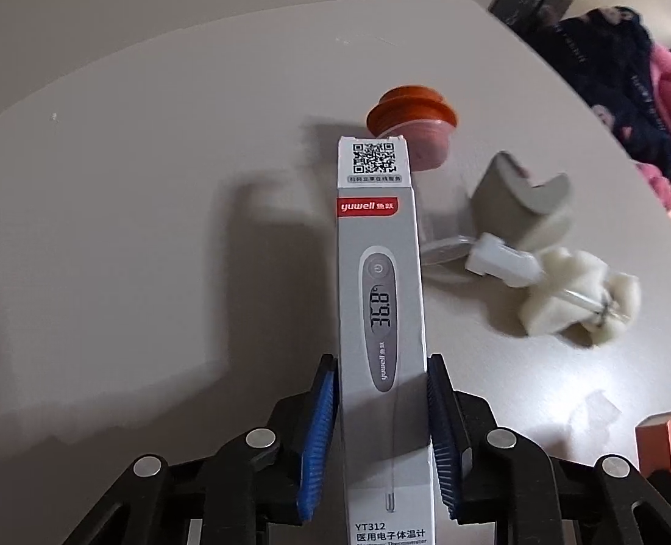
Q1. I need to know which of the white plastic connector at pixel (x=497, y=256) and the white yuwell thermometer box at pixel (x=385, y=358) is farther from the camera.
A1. the white plastic connector

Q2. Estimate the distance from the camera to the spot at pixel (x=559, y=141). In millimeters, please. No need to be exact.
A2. 241 mm

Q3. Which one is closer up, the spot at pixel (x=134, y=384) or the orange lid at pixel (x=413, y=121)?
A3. the spot at pixel (x=134, y=384)

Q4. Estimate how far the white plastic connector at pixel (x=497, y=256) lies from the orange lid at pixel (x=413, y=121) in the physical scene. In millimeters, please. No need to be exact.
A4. 70 mm

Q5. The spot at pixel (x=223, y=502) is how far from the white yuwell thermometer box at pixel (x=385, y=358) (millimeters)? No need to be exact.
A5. 62 mm

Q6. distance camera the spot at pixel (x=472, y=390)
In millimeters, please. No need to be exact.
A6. 152 mm

